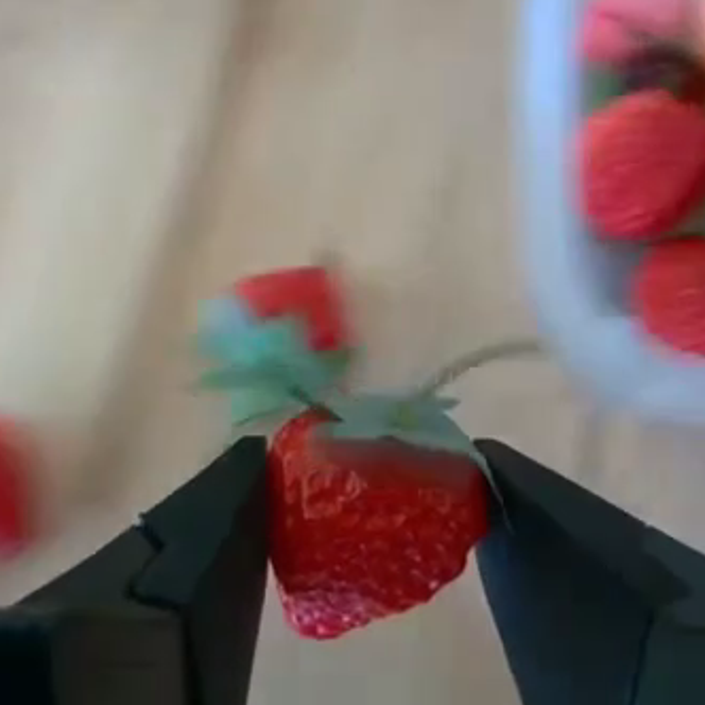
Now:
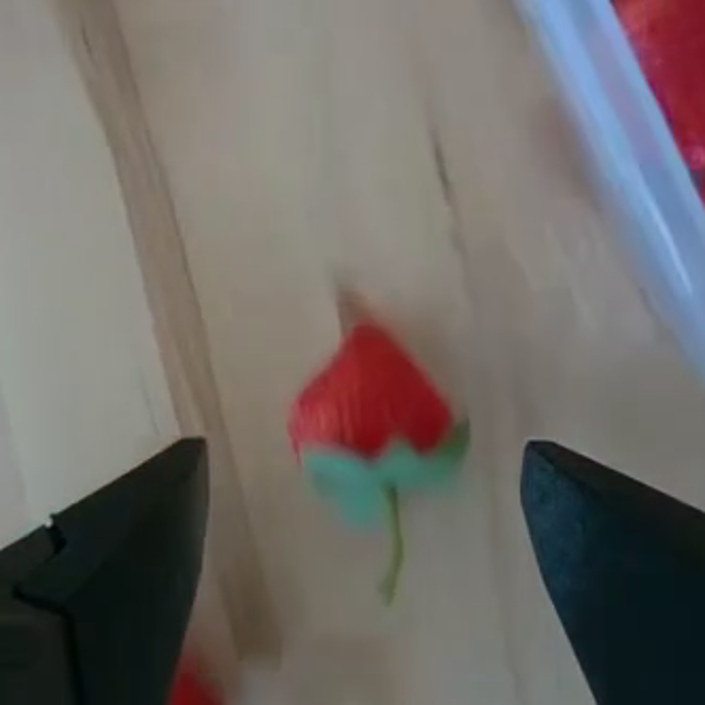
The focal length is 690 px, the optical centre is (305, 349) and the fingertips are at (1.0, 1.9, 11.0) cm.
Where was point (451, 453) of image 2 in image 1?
[332, 364]
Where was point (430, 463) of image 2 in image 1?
[313, 362]
